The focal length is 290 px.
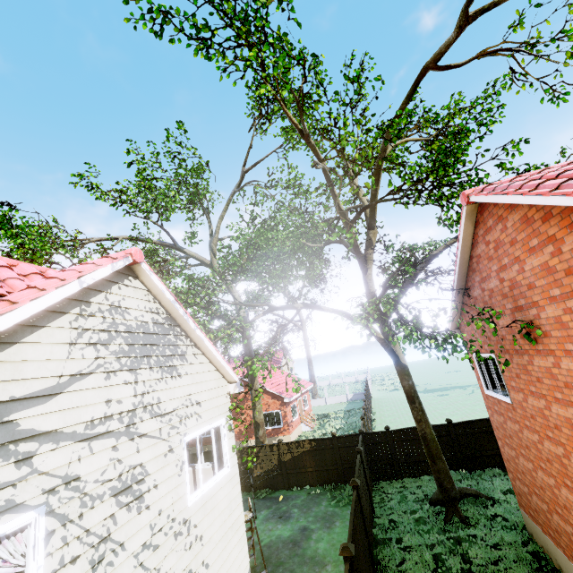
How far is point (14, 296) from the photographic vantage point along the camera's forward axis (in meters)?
3.93

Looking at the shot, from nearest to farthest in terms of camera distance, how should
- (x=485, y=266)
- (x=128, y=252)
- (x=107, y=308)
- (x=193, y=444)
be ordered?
(x=107, y=308) < (x=128, y=252) < (x=485, y=266) < (x=193, y=444)

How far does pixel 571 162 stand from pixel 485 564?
36.2ft

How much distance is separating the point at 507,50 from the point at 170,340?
11396 mm

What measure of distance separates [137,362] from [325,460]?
1376cm

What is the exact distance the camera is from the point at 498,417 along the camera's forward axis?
31.1 feet

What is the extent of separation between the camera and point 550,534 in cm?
786

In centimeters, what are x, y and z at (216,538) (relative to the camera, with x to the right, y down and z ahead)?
(-170, 608, 691)

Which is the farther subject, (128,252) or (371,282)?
(371,282)

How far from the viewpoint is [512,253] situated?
250 inches

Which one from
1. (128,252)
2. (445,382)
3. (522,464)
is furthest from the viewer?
(445,382)

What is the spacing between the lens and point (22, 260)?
12547mm

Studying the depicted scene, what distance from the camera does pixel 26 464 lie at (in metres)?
3.73

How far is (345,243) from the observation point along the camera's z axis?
14117 millimetres

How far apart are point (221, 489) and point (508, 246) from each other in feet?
30.3

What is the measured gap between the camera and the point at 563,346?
5.43 meters

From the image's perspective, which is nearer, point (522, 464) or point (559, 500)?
point (559, 500)

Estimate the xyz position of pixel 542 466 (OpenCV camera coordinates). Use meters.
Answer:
(6.57, 4.61, 7.36)

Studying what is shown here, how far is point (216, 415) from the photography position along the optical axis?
320 inches

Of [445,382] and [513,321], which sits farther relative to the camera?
[445,382]

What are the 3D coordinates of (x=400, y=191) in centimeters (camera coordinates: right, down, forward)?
(459, -384, 1152)

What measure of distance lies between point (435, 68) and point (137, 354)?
11.2 m

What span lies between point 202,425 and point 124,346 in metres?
3.18
